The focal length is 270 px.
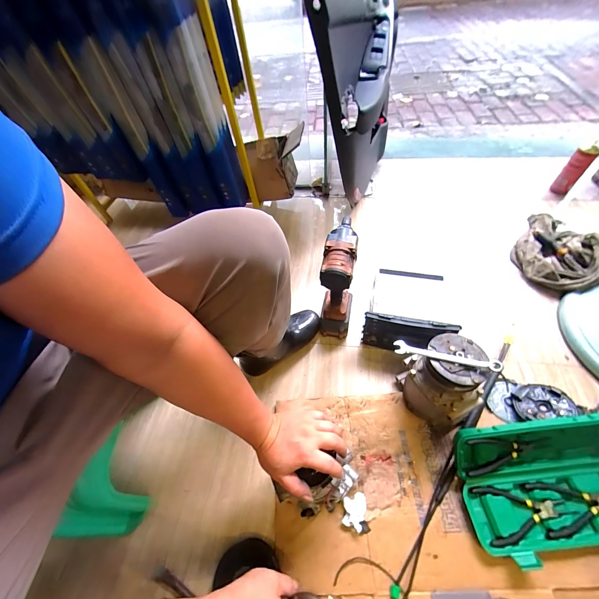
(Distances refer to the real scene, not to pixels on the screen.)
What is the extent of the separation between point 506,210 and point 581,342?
0.614 m

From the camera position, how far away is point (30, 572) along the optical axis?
29.0cm

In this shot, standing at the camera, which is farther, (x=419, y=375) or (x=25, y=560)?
(x=419, y=375)

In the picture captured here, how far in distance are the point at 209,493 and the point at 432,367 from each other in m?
0.528

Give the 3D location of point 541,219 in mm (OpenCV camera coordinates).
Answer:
(878, -291, 975)

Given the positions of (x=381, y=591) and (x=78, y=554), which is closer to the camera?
(x=381, y=591)

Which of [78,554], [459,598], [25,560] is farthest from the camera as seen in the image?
[78,554]

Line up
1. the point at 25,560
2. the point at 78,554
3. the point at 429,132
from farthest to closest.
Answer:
the point at 429,132 > the point at 78,554 > the point at 25,560

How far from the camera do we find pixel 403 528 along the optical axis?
0.508m

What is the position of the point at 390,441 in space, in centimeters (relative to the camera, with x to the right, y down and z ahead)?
(20.3, 31.5, 59.7)

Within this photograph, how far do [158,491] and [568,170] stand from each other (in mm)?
1709

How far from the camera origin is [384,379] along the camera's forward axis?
0.681m

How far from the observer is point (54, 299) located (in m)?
0.184

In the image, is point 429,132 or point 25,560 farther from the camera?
point 429,132

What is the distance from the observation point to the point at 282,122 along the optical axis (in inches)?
81.22

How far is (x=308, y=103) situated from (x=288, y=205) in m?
1.715

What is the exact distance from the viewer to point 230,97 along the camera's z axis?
2.270ft

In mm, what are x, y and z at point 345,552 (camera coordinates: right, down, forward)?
(86, 467, 497)

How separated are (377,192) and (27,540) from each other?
1.332 metres

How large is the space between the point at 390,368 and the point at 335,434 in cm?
35.6

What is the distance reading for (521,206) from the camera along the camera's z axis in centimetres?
109.0

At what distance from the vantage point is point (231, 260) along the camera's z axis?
11.06 inches

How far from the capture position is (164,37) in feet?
1.701
